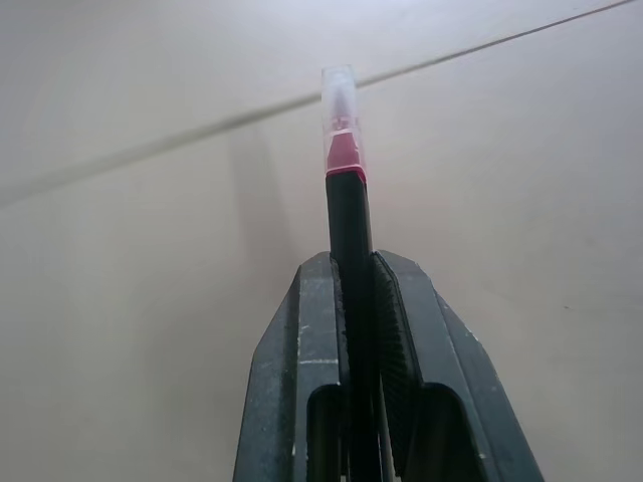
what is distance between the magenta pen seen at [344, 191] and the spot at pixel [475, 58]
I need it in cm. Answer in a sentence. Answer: Measured in 3D, the distance from the magenta pen seen at [344, 191] to the spot at pixel [475, 58] is 14.5 cm.
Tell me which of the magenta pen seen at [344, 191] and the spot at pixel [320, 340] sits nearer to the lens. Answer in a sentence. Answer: The magenta pen seen at [344, 191] and the spot at pixel [320, 340] differ in depth, and the closer of them is the spot at pixel [320, 340].
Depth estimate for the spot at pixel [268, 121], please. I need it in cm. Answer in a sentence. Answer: In camera coordinates, the spot at pixel [268, 121] has a depth of 17.9 cm.
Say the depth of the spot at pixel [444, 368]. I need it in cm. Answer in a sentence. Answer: The camera's distance to the spot at pixel [444, 368] comes out to 6.0 cm.
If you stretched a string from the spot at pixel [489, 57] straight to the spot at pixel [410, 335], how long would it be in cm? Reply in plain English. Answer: Straight-line distance, the spot at pixel [489, 57] to the spot at pixel [410, 335]: 18.1 cm.
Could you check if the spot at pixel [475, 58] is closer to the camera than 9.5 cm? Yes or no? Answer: No.
